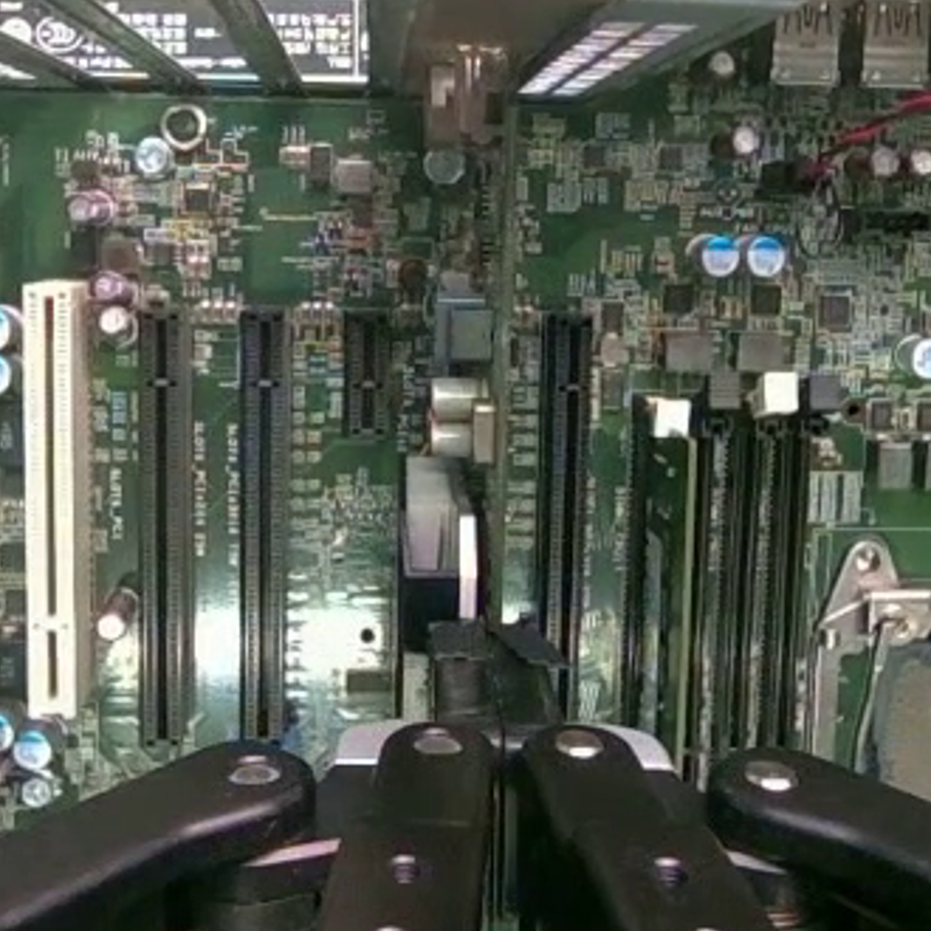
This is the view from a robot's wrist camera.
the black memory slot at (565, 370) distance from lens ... 22.9 cm
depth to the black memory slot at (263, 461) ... 22.9 cm
